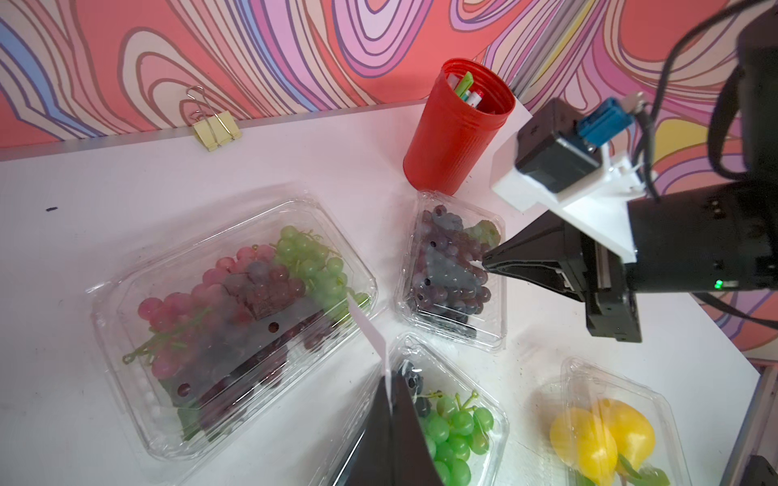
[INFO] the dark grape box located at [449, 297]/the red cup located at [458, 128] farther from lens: The red cup
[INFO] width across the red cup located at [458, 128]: 98 millimetres
